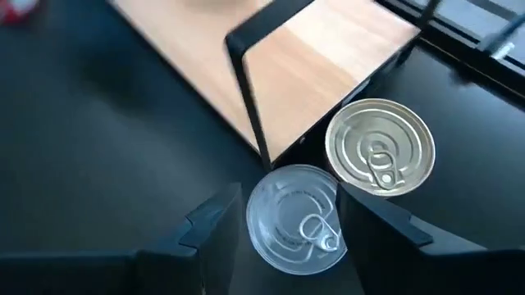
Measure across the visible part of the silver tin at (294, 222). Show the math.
Real size: about 8.6 cm
Edges: (286, 165), (302, 274)
Size in the image = sqrt((302 - 286)^2 + (274 - 165)^2) = 110 px
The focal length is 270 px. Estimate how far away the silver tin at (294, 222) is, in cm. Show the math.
Distance = focal length * real size / size in the image = 270 * 8.6 / 110 = 21.1 cm
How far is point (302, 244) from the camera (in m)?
0.206
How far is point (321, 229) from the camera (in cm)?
20.9
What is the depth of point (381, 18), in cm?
26.4
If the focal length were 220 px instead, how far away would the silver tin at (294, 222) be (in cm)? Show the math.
Distance = focal length * real size / size in the image = 220 * 8.6 / 110 = 17.2 cm
